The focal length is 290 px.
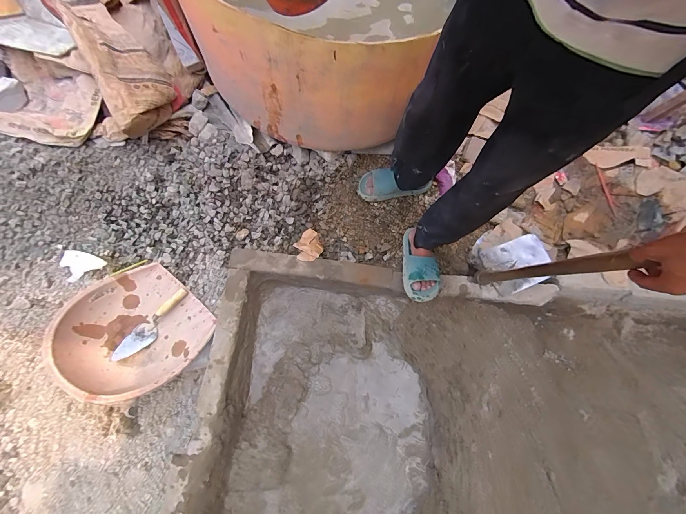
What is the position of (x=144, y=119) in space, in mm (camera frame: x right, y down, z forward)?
(-684, -473, 999)

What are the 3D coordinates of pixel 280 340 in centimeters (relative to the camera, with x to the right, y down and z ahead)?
(-24.9, 33.6, 116.4)

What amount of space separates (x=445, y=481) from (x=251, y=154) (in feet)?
4.453

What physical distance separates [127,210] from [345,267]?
0.911 metres

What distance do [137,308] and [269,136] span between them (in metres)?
0.847

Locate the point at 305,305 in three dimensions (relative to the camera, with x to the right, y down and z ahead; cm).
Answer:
(-15.7, 20.3, 120.5)

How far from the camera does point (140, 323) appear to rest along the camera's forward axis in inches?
42.46

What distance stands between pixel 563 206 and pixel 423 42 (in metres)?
0.983

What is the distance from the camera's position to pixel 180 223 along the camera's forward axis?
1.174m

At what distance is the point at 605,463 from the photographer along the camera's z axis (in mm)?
1157

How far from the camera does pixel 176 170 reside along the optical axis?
1.174m

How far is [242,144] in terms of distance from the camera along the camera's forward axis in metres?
1.190

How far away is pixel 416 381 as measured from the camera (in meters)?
1.063

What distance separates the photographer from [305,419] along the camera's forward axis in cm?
101.8

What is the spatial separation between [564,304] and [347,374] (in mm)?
939

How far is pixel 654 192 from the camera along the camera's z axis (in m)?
1.258

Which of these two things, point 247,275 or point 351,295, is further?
point 351,295

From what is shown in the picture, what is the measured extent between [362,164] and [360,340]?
2.322 feet

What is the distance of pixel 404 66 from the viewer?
0.779 metres

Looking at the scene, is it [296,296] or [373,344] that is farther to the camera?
[296,296]

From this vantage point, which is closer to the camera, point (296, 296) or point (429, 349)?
point (429, 349)
